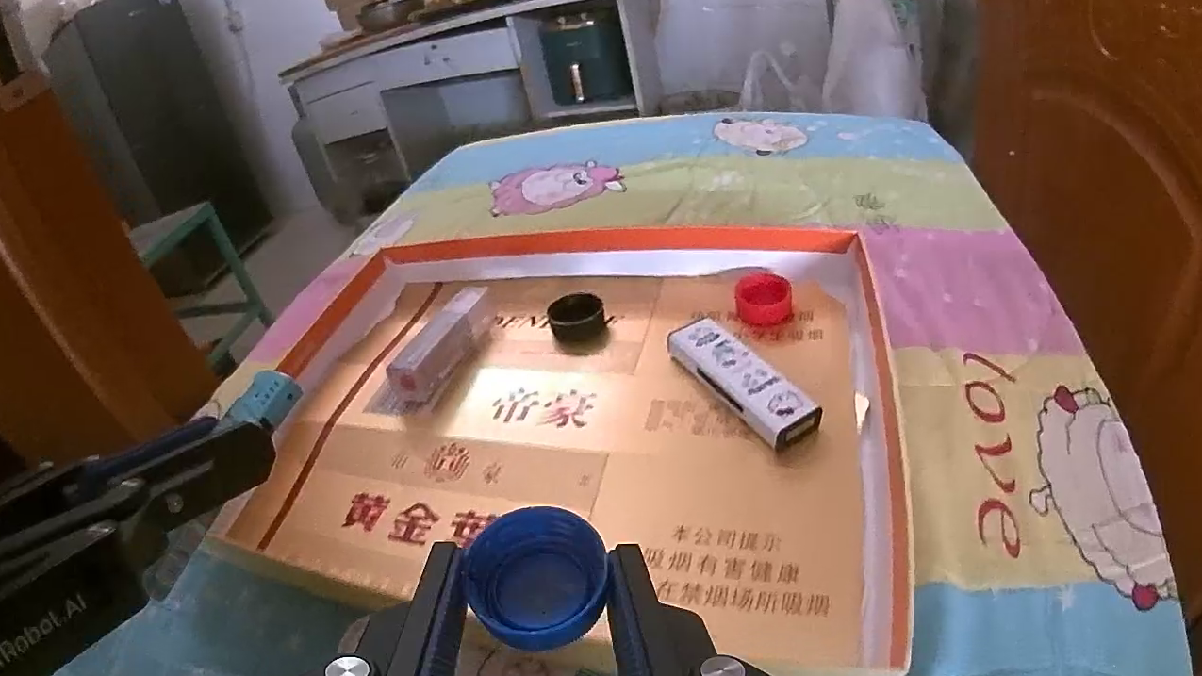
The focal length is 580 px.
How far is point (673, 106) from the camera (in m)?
1.683
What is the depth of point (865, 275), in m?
0.243
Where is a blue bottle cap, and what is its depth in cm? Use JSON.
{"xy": [537, 574], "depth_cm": 12.4}
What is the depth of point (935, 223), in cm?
31.3
